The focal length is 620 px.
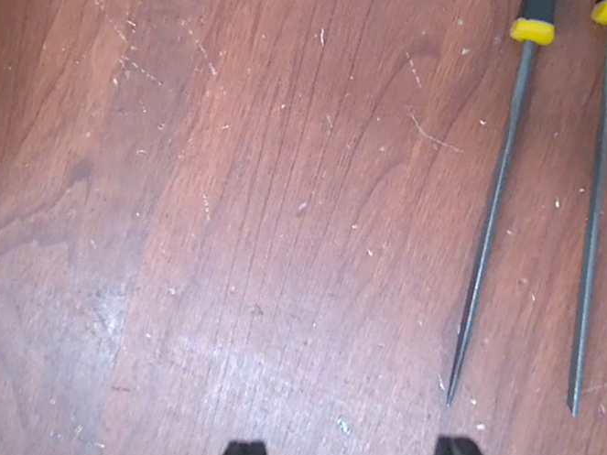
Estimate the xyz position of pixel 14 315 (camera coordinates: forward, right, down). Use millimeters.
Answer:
(250, -107, 29)

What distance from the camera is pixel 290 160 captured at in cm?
21.4

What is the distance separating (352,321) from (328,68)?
0.268ft

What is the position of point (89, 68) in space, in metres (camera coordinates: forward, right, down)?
(0.227, -0.077, -0.055)

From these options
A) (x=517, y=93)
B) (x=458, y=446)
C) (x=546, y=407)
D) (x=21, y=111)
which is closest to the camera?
(x=458, y=446)

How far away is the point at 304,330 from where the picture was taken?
0.730ft

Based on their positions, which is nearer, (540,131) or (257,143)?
(540,131)

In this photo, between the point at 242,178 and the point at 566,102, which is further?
the point at 242,178

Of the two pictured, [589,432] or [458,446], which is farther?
[589,432]

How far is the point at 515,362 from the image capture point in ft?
0.680

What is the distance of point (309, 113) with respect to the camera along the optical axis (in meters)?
0.210

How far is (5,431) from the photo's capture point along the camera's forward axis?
0.258m

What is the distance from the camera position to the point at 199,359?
0.767 feet

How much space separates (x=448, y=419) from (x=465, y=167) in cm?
8.0

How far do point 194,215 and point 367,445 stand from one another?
9.6cm

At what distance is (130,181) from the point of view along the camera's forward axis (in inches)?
9.05

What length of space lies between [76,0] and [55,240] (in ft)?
0.272

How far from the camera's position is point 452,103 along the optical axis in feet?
0.650

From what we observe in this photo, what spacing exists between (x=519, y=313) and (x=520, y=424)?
35 mm

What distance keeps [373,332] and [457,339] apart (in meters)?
0.028

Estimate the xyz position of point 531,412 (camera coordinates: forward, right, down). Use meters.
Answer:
(0.209, 0.076, 0.056)

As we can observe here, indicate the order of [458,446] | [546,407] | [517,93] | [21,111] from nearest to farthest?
[458,446]
[517,93]
[546,407]
[21,111]

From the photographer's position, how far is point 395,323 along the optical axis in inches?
8.44
